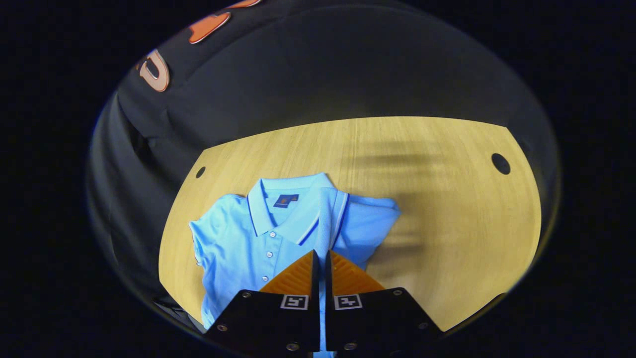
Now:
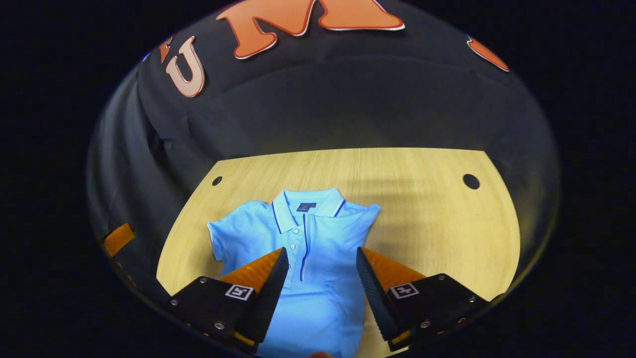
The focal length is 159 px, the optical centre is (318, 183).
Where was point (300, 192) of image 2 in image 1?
[280, 180]
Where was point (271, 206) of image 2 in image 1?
[245, 200]
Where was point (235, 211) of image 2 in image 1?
[212, 207]
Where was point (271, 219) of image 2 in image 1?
[246, 217]
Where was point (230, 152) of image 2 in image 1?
[213, 139]
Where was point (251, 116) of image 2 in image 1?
[221, 96]
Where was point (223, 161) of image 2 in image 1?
[208, 150]
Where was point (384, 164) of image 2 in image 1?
[389, 137]
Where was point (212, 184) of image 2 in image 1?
[196, 176]
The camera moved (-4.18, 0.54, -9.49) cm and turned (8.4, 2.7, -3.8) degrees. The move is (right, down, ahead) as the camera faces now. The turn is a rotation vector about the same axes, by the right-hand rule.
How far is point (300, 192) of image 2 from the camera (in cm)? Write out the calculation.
Same point in image 1: (280, 180)
Lens distortion: small
With the camera's turn undone = (280, 180) rotated by (-8.4, -2.7, 3.8) degrees = (271, 201)
Disparity in x = 271 - 300 = -29 px
Pixels from centre = 271 - 318 = -47 px
Depth = (focal length * move right - pixels from centre * move ahead) / disparity = (159 * (-4.18) - (-47) * (-9.49)) / (-29) = (-664.62 - 446.03) / (-29) = -1110.65 / (-29) = 38.3 cm
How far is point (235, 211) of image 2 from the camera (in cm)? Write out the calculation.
Same point in image 1: (212, 207)
Lens distortion: too large to triangulate
Depth: about 38.0 cm
